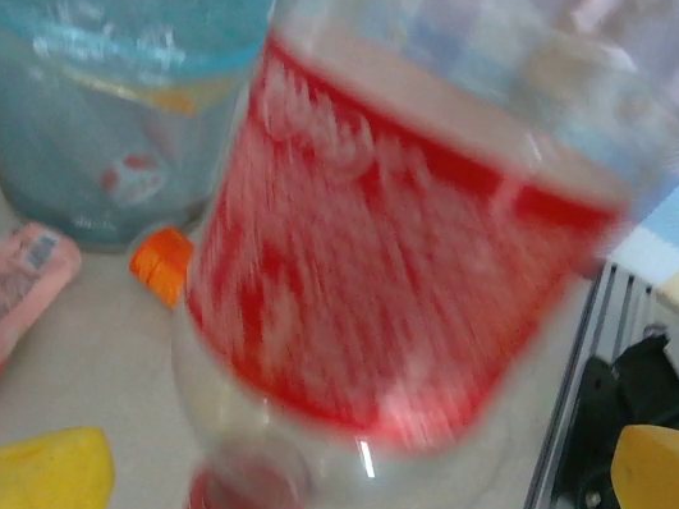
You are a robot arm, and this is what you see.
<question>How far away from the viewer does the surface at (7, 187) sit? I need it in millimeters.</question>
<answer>roughly 474mm</answer>
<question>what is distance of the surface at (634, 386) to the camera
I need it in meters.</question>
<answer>roughly 0.455m</answer>
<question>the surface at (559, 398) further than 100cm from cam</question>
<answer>no</answer>
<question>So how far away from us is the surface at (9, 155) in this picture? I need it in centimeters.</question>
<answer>roughly 41.8cm</answer>
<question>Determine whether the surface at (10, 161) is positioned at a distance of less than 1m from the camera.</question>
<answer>yes</answer>
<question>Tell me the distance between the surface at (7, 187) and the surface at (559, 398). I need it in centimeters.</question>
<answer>roughly 60.7cm</answer>
